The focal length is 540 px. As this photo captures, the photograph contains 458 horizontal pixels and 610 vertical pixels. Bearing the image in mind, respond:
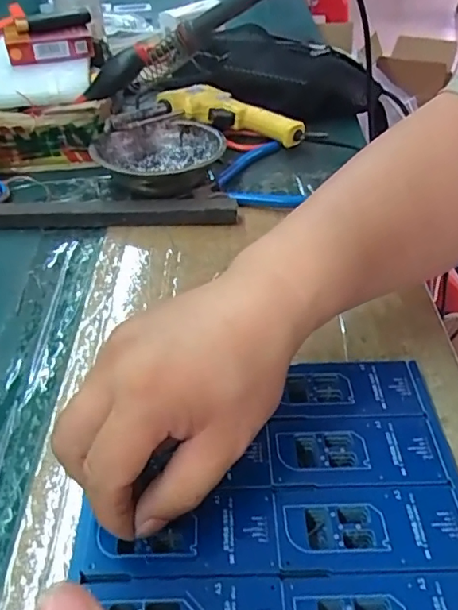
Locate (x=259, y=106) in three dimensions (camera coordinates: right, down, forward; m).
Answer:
(0.033, -0.216, 0.575)

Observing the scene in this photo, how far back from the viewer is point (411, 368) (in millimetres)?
333

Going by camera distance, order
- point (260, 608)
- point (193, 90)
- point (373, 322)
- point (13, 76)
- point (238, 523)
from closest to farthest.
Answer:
1. point (260, 608)
2. point (238, 523)
3. point (373, 322)
4. point (13, 76)
5. point (193, 90)

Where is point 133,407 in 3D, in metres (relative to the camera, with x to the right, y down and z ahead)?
(-0.040, 0.042, 0.222)

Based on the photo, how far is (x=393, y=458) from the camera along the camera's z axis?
289mm

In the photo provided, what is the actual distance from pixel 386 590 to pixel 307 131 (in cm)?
46.3

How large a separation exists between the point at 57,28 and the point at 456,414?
21.20 inches

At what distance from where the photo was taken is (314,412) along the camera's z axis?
1.020ft

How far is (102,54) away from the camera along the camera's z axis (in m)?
0.625

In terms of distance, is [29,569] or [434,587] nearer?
[434,587]

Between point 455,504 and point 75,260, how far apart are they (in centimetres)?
33.0

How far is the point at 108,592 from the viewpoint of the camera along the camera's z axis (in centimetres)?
24.2

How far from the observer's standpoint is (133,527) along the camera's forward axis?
241 millimetres

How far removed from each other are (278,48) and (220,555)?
0.591 m

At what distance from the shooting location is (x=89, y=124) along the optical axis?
1.706 feet

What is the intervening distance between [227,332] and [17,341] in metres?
0.208

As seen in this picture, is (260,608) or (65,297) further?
(65,297)

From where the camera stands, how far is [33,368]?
1.193ft

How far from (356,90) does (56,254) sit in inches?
15.22

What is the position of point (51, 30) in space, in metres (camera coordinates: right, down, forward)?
(-0.189, -0.292, 0.556)

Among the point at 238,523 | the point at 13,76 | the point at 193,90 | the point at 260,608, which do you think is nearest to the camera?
the point at 260,608

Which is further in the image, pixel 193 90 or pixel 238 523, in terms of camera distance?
pixel 193 90

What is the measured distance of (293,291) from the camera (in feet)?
0.835
